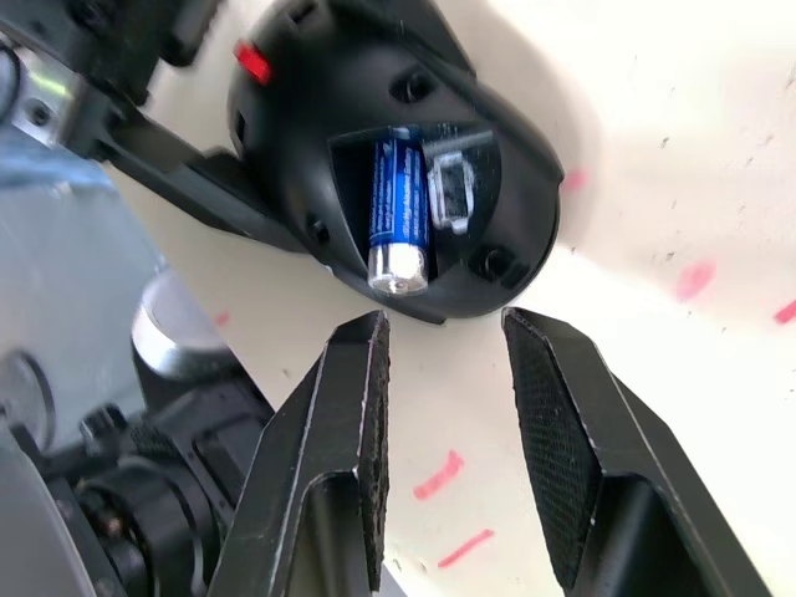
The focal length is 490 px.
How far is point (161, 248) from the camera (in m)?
0.190
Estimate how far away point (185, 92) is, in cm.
17.3
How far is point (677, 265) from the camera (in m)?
0.112
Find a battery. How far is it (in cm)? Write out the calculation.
Location: (399, 202)
Endpoints: (397, 295), (402, 130)
Size in pixels = √((402 − 397)² + (295 − 130)²) = 165 px
Real size ≈ 3.9 cm
Distance from the camera = focal length × real size ÷ size in pixels = 490 × 3.9 ÷ 165 = 11.6 cm
